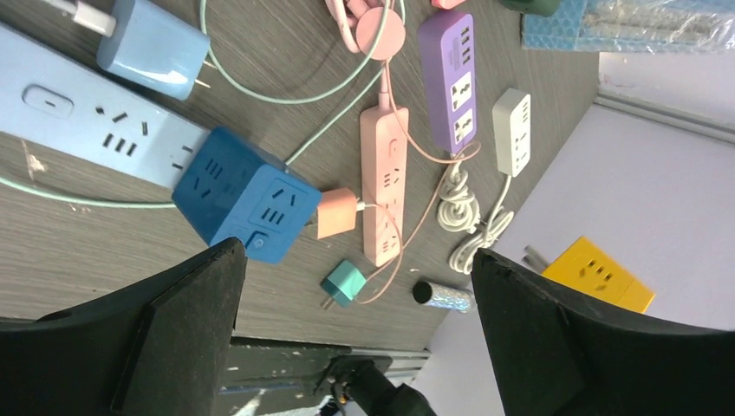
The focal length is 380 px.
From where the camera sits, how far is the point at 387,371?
2.466ft

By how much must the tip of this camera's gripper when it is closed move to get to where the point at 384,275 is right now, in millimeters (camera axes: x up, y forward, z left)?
(-79, 399, -28)

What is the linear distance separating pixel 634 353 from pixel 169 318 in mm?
97

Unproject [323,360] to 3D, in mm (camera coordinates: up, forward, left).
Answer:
(-220, 542, 64)

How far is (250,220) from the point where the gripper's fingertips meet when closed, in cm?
9.6

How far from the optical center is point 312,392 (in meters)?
0.56

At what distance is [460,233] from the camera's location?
2.209 ft

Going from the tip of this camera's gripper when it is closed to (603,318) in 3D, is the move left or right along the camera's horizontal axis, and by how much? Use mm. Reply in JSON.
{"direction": "right", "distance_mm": 52}

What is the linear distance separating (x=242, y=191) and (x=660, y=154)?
917 millimetres

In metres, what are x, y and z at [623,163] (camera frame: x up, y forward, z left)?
(0.101, 0.820, -0.566)

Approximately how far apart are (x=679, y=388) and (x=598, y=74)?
902 mm

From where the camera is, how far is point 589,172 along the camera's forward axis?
849mm

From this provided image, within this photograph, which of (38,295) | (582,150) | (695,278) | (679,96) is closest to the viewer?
(38,295)

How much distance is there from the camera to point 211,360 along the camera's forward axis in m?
0.12

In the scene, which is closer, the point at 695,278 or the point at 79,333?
the point at 79,333

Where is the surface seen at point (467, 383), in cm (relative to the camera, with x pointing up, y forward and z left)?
(-39.2, 83.6, -22.4)

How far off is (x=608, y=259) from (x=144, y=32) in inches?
12.41

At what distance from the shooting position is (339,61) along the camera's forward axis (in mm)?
316

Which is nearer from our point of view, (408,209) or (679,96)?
(408,209)

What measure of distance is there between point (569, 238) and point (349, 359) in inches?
22.00

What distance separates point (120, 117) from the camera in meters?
0.20

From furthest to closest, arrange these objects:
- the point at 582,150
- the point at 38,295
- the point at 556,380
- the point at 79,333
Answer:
the point at 582,150, the point at 38,295, the point at 556,380, the point at 79,333

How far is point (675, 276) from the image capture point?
714 millimetres

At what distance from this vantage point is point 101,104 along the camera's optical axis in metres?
0.19

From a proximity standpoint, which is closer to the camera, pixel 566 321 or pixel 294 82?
pixel 566 321

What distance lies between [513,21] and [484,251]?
1.446 feet

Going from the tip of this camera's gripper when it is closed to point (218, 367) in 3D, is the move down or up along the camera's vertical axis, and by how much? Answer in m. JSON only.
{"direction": "down", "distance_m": 0.034}
